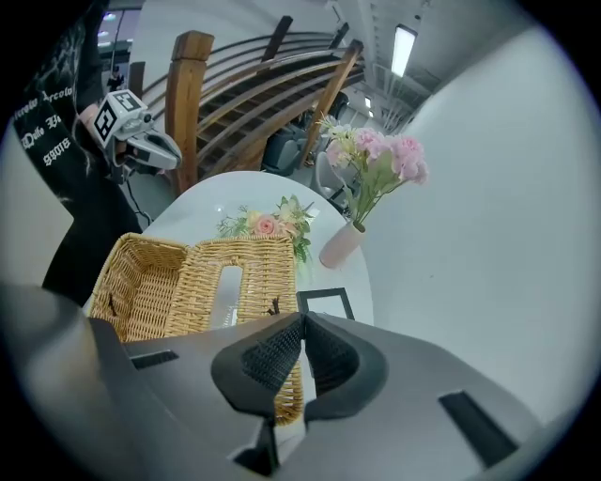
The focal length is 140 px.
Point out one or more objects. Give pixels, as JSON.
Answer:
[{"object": "weave", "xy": [240, 282]}]

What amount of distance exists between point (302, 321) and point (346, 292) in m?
0.232

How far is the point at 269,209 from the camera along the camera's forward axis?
0.396 meters

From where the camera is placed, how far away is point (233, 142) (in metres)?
1.130

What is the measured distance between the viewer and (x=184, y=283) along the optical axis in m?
0.133

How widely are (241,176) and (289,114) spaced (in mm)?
1674

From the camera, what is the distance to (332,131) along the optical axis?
168 mm

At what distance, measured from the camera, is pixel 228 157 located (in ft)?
3.702

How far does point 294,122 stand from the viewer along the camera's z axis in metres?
1.888

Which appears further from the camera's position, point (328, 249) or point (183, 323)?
point (328, 249)

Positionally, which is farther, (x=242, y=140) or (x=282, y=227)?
(x=242, y=140)

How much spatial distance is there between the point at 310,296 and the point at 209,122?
1172 mm

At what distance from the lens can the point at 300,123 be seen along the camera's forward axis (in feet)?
6.710

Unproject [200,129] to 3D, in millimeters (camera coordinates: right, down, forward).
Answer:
(-662, -730, 649)

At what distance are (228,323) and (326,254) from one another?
0.766ft

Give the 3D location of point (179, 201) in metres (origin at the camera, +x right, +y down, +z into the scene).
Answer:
(-0.314, -0.104, 0.287)

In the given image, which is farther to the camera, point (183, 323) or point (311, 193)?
point (311, 193)

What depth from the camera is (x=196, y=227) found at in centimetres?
27.5
